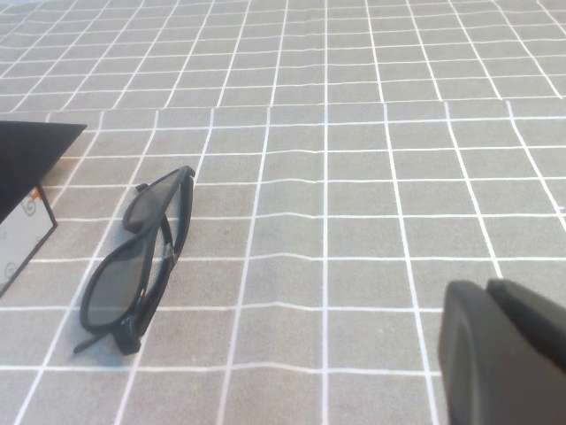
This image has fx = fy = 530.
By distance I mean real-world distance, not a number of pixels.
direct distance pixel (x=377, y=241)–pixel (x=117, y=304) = 16.1 centimetres
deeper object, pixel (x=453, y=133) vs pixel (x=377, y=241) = pixel (x=453, y=133)
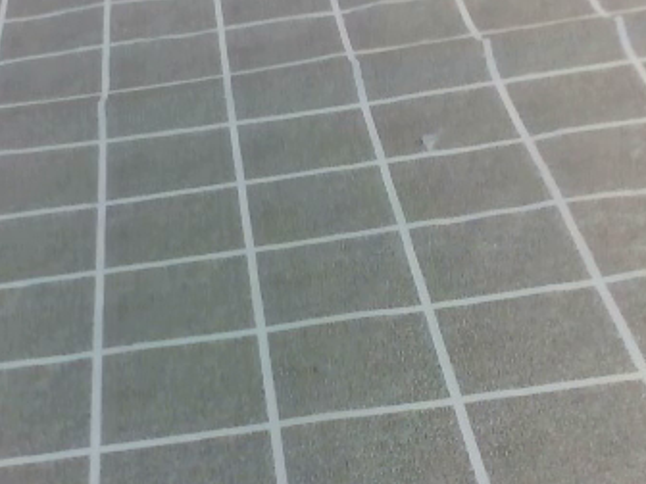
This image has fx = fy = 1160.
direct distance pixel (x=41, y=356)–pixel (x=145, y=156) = 10.9 centimetres
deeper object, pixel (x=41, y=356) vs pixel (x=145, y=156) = pixel (x=145, y=156)
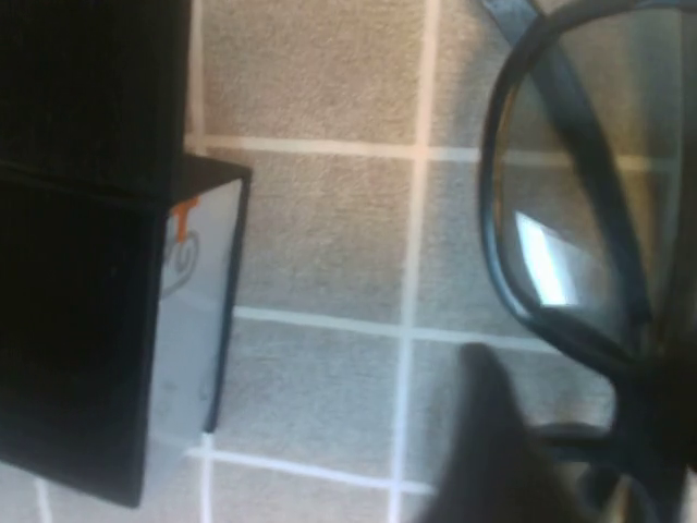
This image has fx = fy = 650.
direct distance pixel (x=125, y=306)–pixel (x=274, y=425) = 5.6 centimetres
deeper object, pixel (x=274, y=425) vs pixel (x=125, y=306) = pixel (x=274, y=425)
